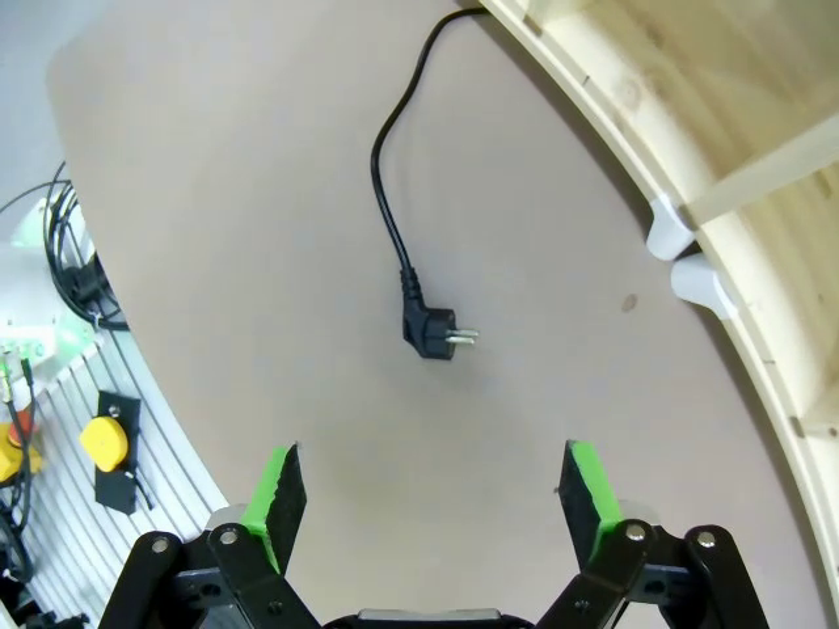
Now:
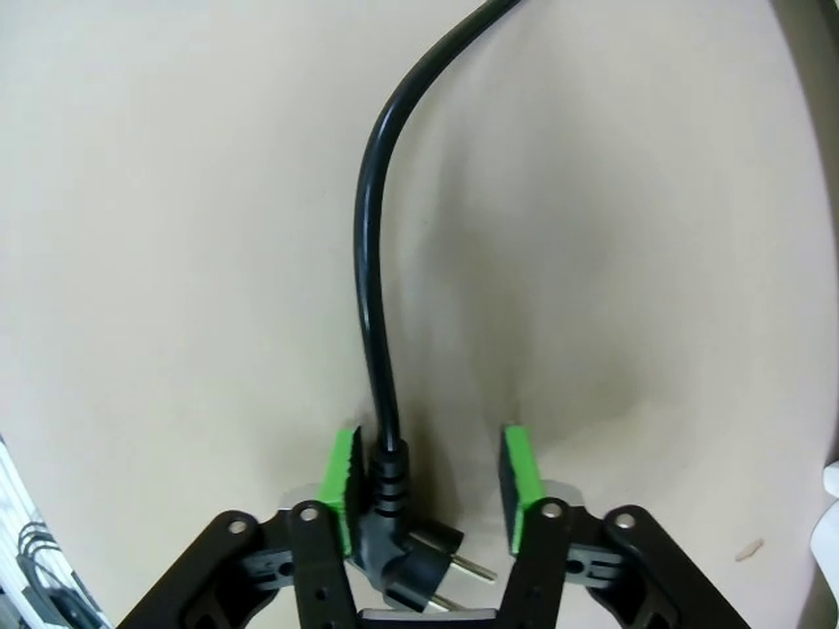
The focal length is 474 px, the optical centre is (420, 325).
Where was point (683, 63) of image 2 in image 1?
[476, 105]
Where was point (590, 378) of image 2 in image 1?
[483, 232]
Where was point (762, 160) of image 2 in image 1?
[523, 126]
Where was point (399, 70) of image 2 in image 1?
[370, 144]
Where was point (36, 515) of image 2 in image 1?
hidden
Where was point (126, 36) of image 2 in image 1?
[240, 154]
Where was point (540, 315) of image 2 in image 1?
[452, 214]
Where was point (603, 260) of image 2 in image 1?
[469, 186]
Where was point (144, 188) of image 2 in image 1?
[270, 215]
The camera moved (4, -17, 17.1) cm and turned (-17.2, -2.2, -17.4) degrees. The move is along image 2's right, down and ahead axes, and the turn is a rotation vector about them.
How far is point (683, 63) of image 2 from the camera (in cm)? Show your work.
In image 1: (476, 105)
Lens distortion: too large to triangulate
Depth by eye ≈ 12.2 cm
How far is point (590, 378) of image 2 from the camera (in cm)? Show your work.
In image 1: (483, 232)
Lens distortion: small
With the camera's turn undone = (483, 232) rotated by (17.2, 2.2, 17.4) degrees = (560, 101)
Parallax in y = 101 − 378 = -277 px
Pixels from centre = 101 − 325 = -224 px
Depth = (focal length × move down − pixels from centre × move ahead) ÷ parallax = (474 × (-17) − (-224) × 17.1) ÷ (-277) = (-8058 − (-3830.4)) ÷ (-277) = -4227.6 ÷ (-277) = 15.3 cm
